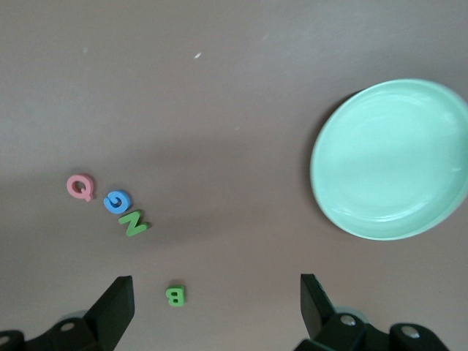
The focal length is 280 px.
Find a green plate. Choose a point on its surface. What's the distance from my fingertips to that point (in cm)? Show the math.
Where the fingertips would meet: pixel (217, 279), depth: about 16.4 cm
Green plate: pixel (389, 164), depth: about 35.7 cm
Forward = object depth - fingertip depth = 35.7 - 16.4 = 19.3 cm
Right of the fingertips: about 20.6 cm
Down from the fingertips: about -7.5 cm
Total distance = sqrt(forward^2 + right^2 + down^2) = sqrt(19.3^2 + 20.6^2 + (-7.5)^2) = 29.2 cm
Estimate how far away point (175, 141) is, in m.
0.355
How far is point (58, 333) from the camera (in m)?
0.099
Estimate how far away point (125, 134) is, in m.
0.354
